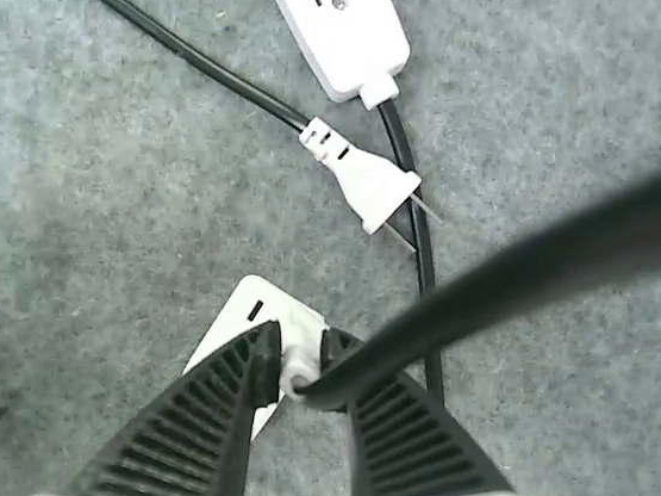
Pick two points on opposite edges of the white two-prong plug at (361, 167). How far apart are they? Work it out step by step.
Actual span ≈ 3.8 cm
Endpoints: (320, 119), (397, 209)
Span in the image = sqrt((397 - 320)^2 + (209 - 119)^2) = 118 px
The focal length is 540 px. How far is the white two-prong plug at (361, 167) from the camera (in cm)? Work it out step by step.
Depth = focal length * actual span / span in the image = 540 * 3.8 / 118 = 17.4 cm
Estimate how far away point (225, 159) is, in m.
0.19
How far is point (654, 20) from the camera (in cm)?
19.6
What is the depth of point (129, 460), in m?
0.09
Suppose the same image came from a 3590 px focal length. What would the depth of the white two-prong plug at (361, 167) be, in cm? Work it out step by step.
Depth = focal length * actual span / span in the image = 3590 * 3.8 / 118 = 115.6 cm
